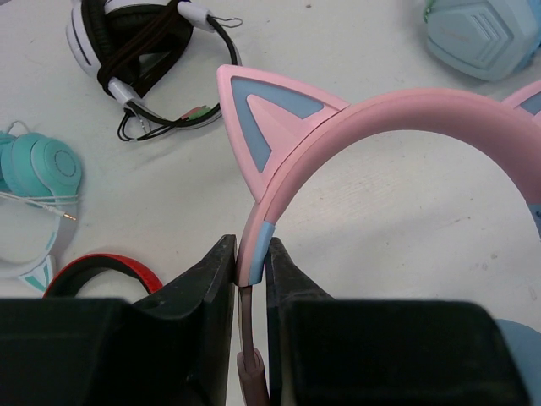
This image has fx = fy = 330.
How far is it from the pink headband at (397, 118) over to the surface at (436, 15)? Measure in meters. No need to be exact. 0.32 m
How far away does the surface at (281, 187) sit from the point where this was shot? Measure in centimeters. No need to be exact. 12 cm
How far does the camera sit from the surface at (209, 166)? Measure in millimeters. 418 mm
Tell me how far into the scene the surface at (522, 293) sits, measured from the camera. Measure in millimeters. 350 mm
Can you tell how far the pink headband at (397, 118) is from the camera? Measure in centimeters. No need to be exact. 13 cm
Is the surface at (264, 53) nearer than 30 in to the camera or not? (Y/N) Y
